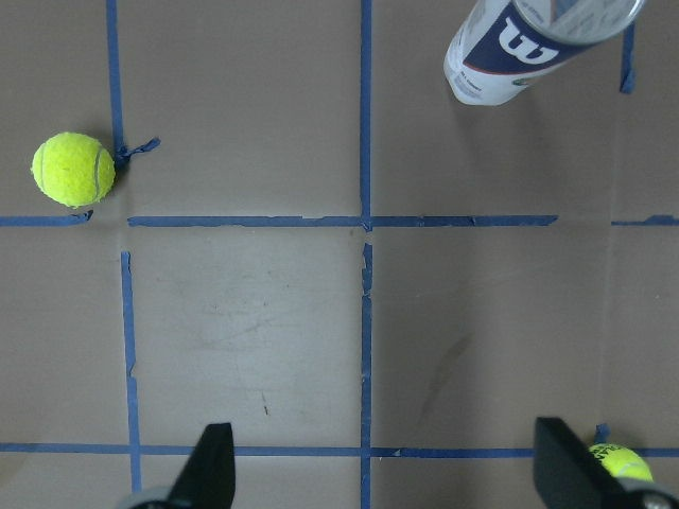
How far must I translate sideways so my jaws align with the tennis ball bucket @ (x=521, y=47) (meters)? Format: JSON Count left as positive. -> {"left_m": -0.093}
Would the gripper still be short of the tennis ball bucket @ (x=521, y=47) after advancing 0.3 m in the direction it points? Format: JSON -> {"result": false}
Gripper frame: the tennis ball bucket @ (x=521, y=47)'s up/down offset from the tool axis (meters)? Format: JSON Use signs: + is up. -> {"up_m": 0.166}
